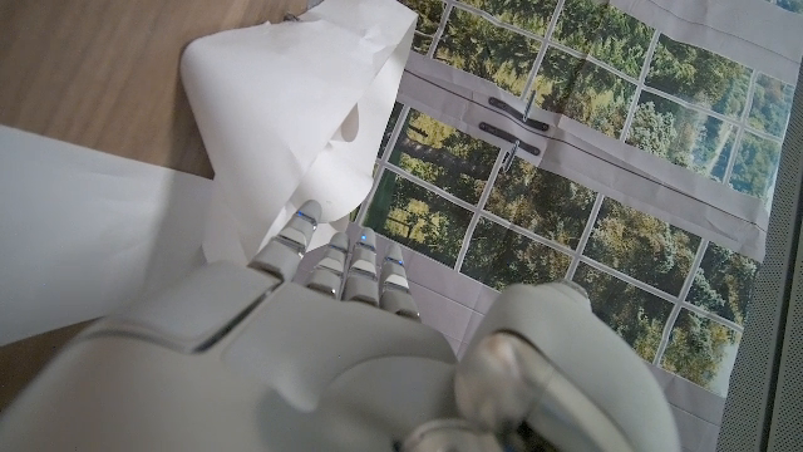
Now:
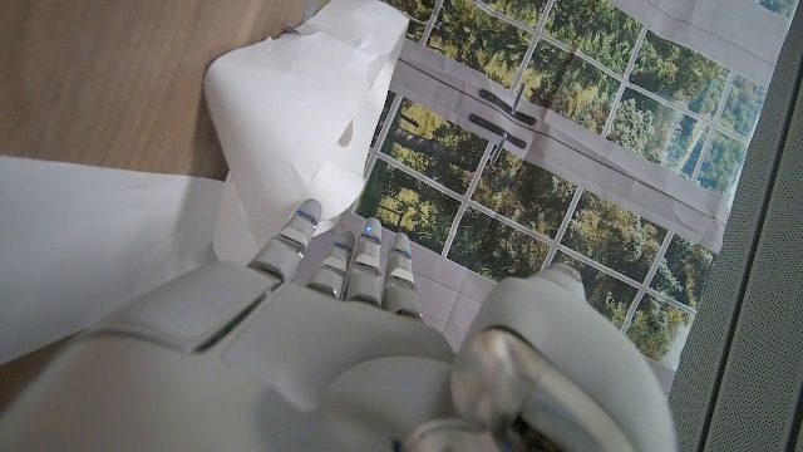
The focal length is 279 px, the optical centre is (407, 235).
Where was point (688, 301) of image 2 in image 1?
[733, 317]
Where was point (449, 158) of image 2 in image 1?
[460, 167]
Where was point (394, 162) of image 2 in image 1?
[402, 172]
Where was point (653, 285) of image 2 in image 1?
[690, 299]
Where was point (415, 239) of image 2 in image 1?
[426, 252]
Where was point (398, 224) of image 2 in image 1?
[407, 236]
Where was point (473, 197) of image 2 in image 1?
[486, 207]
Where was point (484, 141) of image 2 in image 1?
[496, 149]
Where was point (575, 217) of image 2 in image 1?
[597, 226]
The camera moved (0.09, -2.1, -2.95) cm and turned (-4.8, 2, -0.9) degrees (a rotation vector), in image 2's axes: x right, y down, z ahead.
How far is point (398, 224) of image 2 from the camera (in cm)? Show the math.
In image 1: (407, 236)
Lens distortion: small
With the camera's turn undone = (407, 236) rotated by (4.8, -2, 0.9) degrees = (397, 212)
Parallax in y = 212 - 224 = -12 px
Pixels from centre = 212 - 235 = -23 px
Depth = (focal length * move down - pixels from centre * move ahead) / parallax = (279 * (-2.1) - (-23) * (-2.95)) / (-12) = (-585.9 - 67.85) / (-12) = -653.75 / (-12) = 54.5 cm
